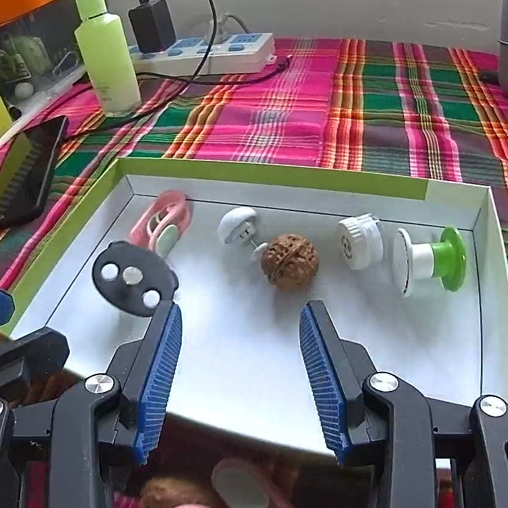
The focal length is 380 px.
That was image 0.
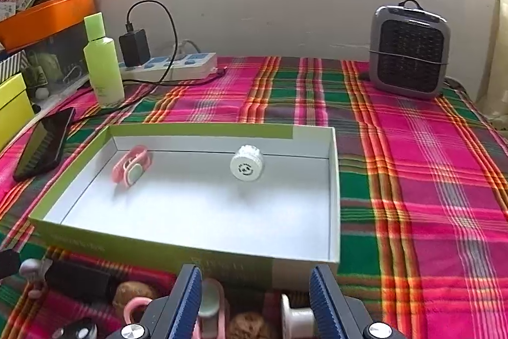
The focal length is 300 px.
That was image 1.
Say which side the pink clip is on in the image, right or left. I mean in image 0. Left.
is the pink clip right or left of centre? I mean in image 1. Left.
